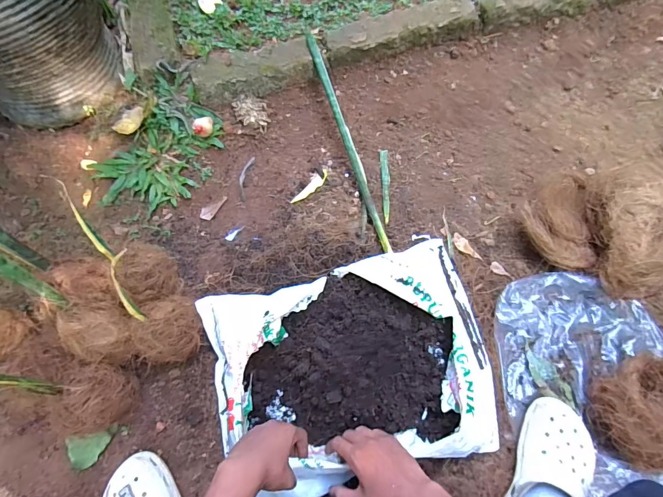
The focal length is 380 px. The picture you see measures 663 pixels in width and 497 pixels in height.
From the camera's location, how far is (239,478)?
39.8 cm

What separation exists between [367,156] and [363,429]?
20.22 inches

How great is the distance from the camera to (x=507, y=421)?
607 mm

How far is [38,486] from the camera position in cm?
56.5

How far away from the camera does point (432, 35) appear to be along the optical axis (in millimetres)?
829

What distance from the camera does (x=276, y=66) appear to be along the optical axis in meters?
0.77

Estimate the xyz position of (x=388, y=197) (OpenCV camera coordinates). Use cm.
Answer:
(11.2, -9.9, 73.7)

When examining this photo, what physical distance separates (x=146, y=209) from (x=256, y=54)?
1.270 feet

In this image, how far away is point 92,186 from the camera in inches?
29.71

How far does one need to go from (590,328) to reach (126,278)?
30.30 inches

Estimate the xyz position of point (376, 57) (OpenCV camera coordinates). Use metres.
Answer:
(0.099, -0.421, 0.833)

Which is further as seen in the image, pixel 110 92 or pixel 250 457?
pixel 110 92

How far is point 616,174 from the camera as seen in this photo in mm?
646

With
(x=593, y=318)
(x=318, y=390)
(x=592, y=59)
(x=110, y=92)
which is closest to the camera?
(x=318, y=390)

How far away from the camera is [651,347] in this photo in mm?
646

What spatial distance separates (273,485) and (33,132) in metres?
0.83

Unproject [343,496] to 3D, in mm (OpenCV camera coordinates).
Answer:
(16, 318, 485)

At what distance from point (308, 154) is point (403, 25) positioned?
0.34 m

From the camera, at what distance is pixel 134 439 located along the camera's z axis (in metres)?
0.59

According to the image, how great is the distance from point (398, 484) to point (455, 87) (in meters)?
0.77

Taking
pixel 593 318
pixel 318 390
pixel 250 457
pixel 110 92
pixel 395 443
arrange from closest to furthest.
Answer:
1. pixel 250 457
2. pixel 395 443
3. pixel 318 390
4. pixel 593 318
5. pixel 110 92

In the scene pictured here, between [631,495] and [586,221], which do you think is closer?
[631,495]

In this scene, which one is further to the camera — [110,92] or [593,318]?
[110,92]
